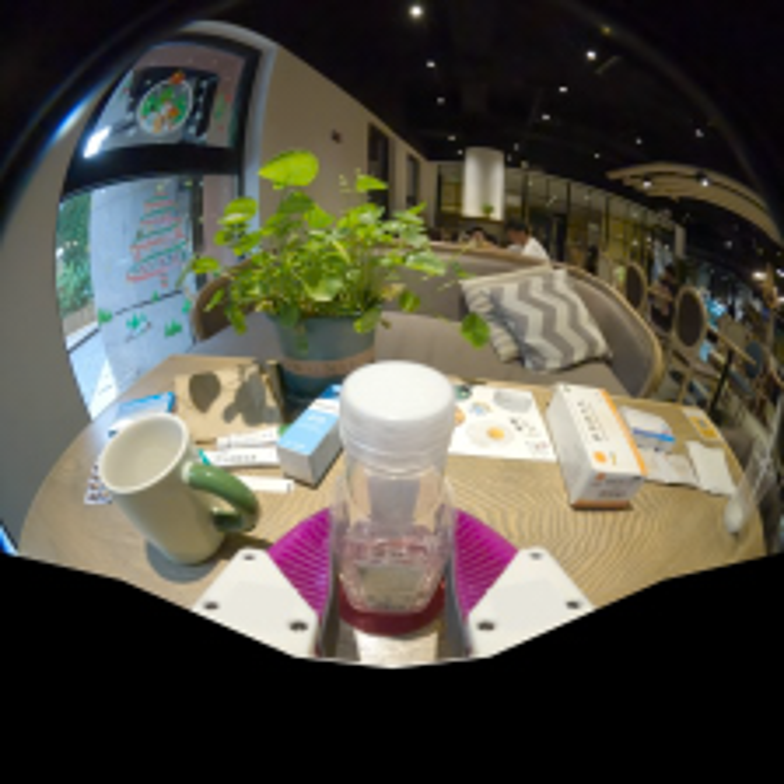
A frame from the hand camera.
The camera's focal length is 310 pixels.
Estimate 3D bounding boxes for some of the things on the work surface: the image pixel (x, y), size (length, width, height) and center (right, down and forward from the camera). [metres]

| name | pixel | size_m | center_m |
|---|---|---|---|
| blue white box | [306, 449] | [0.098, 0.041, 0.043] | [-0.069, 0.047, 0.295] |

